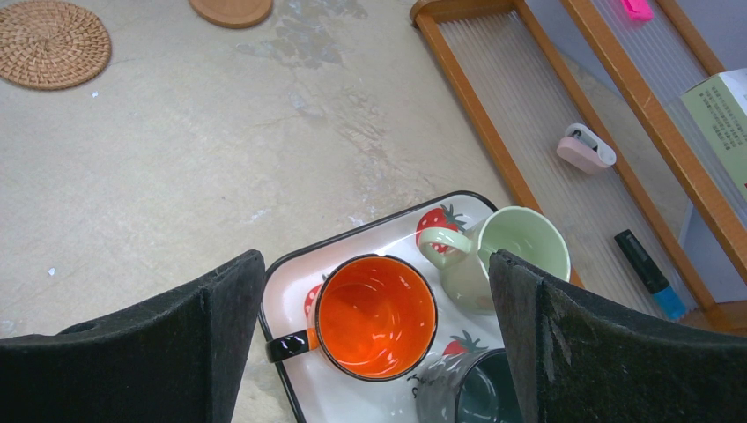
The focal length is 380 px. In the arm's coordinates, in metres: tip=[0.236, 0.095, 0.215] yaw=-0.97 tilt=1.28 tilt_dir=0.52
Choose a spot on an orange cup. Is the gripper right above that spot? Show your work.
Orange cup: pixel (372, 316)
Going straight down, the gripper lands at: (319, 317)
Offset right in the image ≈ 0.048 m
Offset up in the image ≈ 0.002 m
Image right, in the arm's axes = (cos(yaw), sin(yaw)) = (cos(-0.97), sin(-0.97)) = (0.565, -0.825)
Image up, in the arm's axes = (-sin(yaw), cos(yaw)) = (0.825, 0.565)
Move = offset right × image right + offset up × image up = 0.048 × (0.565, -0.825) + 0.002 × (0.825, 0.565) = (0.029, -0.038) m
Goal = tip + move = (0.236, 0.095) + (0.029, -0.038) = (0.265, 0.057) m
Distance to move = √(0.029² + (-0.038)²) = 0.048 m
Lined up (within 0.02 m)? 0.048 ≥ 0.02, so no
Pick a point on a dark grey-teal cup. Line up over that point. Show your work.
Dark grey-teal cup: pixel (478, 387)
Going straight down, the gripper lands at: (319, 317)
Offset right in the image ≈ 0.150 m
Offset up in the image ≈ -0.058 m
Image right, in the arm's axes = (cos(yaw), sin(yaw)) = (cos(-0.97), sin(-0.97)) = (0.565, -0.825)
Image up, in the arm's axes = (-sin(yaw), cos(yaw)) = (0.825, 0.565)
Move = offset right × image right + offset up × image up = 0.150 × (0.565, -0.825) + (-0.058) × (0.825, 0.565) = (0.037, -0.157) m
Goal = tip + move = (0.236, 0.095) + (0.037, -0.157) = (0.273, -0.062) m
Distance to move = √(0.037² + (-0.157)²) = 0.161 m
Already lined up (within 0.02 m)? 0.161 ≥ 0.02, so no
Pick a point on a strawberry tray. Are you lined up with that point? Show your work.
Strawberry tray: pixel (330, 397)
Going straight down, the gripper lands at: (319, 317)
Offset right in the image ≈ 0.015 m
Offset up in the image ≈ -0.063 m
Image right, in the arm's axes = (cos(yaw), sin(yaw)) = (cos(-0.97), sin(-0.97)) = (0.565, -0.825)
Image up, in the arm's axes = (-sin(yaw), cos(yaw)) = (0.825, 0.565)
Move = offset right × image right + offset up × image up = 0.015 × (0.565, -0.825) + (-0.063) × (0.825, 0.565) = (-0.044, -0.048) m
Goal = tip + move = (0.236, 0.095) + (-0.044, -0.048) = (0.192, 0.047) m
Distance to move = √((-0.044)² + (-0.048)²) = 0.065 m
Lined up (within 0.02 m)? 0.065 ≥ 0.02, so no
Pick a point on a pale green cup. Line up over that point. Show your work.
Pale green cup: pixel (517, 231)
Going straight down, the gripper lands at: (319, 317)
Offset right in the image ≈ 0.167 m
Offset up in the image ≈ 0.074 m
Image right, in the arm's axes = (cos(yaw), sin(yaw)) = (cos(-0.97), sin(-0.97)) = (0.565, -0.825)
Image up, in the arm's axes = (-sin(yaw), cos(yaw)) = (0.825, 0.565)
Move = offset right × image right + offset up × image up = 0.167 × (0.565, -0.825) + 0.074 × (0.825, 0.565) = (0.155, -0.096) m
Goal = tip + move = (0.236, 0.095) + (0.155, -0.096) = (0.391, -0.001) m
Distance to move = √(0.155² + (-0.096)²) = 0.182 m
Already lined up (within 0.02 m)? 0.182 ≥ 0.02, so no
